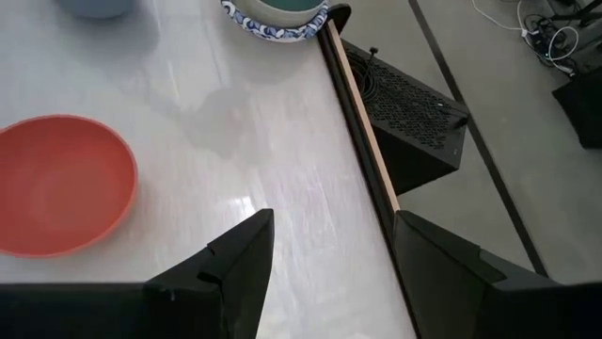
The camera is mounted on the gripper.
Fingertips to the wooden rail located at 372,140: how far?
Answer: Close to 40.8 cm.
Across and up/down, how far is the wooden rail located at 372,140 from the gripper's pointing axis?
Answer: Move 10.0 cm right and 7.3 cm down.
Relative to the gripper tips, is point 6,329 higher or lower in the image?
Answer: Point 6,329 is lower in the image.
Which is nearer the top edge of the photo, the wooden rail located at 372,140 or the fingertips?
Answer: The wooden rail located at 372,140 is nearer the top of the photo than the fingertips.
